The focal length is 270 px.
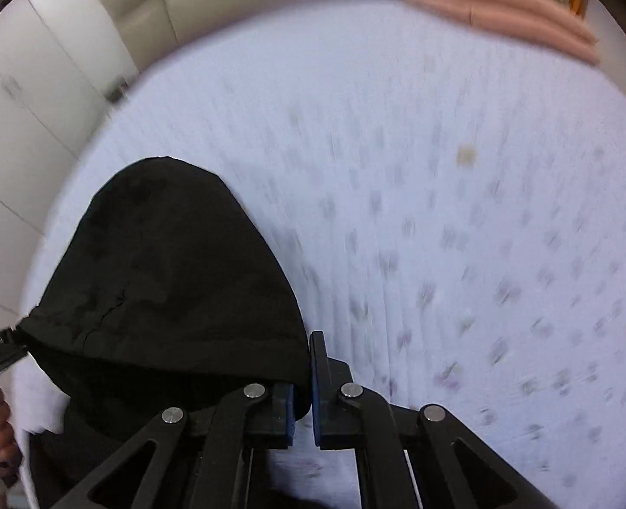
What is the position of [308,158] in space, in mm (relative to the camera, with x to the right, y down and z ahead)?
(-4, -108, 283)

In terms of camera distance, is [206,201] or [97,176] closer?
[206,201]

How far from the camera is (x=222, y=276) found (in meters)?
0.16

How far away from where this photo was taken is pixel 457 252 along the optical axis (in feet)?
0.65

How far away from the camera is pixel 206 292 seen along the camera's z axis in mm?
159

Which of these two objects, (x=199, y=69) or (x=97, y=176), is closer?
(x=97, y=176)

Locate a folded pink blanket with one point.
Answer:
(499, 13)

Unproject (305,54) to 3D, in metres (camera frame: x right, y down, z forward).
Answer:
(-0.011, -0.426, 0.445)

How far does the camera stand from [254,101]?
379mm

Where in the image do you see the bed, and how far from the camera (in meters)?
(435, 198), 0.227 meters

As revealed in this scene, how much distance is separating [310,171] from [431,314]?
0.18 metres

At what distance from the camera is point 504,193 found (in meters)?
0.21

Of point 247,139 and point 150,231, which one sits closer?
point 150,231

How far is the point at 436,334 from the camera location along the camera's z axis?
0.576 feet

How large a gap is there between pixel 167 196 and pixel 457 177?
27.4 cm

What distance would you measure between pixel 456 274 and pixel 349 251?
0.09 m

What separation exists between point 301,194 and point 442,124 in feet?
0.65

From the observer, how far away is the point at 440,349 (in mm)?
170

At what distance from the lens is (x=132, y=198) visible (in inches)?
8.60
